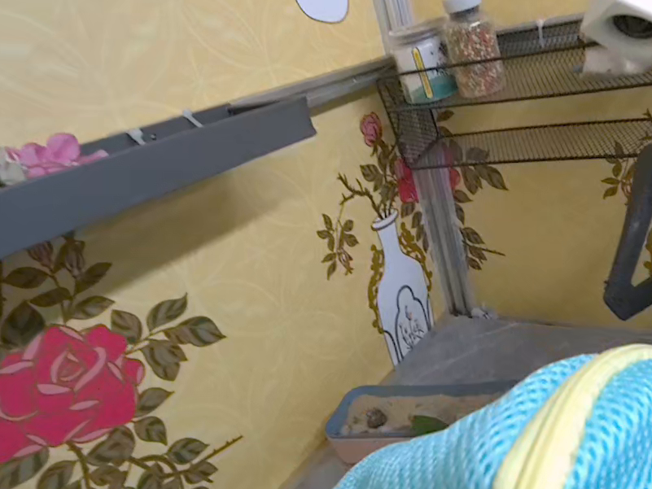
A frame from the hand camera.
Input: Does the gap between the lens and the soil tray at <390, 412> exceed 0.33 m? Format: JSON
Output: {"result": true}
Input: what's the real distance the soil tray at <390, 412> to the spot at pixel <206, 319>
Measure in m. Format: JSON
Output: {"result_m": 0.235}
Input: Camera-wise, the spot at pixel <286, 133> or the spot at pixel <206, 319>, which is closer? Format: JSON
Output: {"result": "spot at pixel <286, 133>"}
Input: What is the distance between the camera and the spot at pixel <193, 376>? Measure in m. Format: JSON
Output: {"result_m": 0.653}
